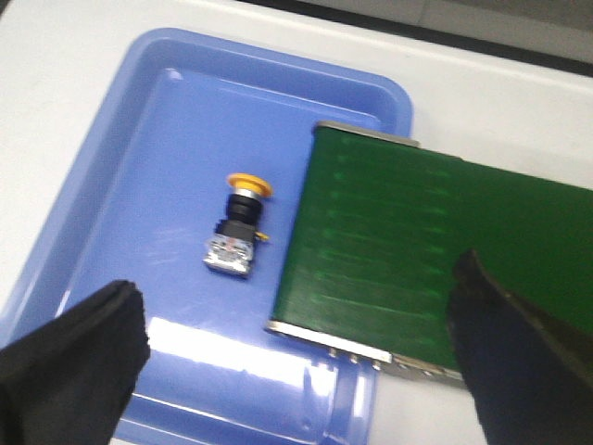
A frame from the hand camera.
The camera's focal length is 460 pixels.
[request] In 3D, how far are the fingertips from the blue tray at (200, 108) in inches? Round it.
[reply] 13in
[request] does the tool need to go right to center on the green conveyor belt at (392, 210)
Answer yes or no.
[reply] Yes
[request] Question for the scene: gripper goes 15in ahead in its facing direction — is the green conveyor belt still beyond it? Answer yes or no.
[reply] No
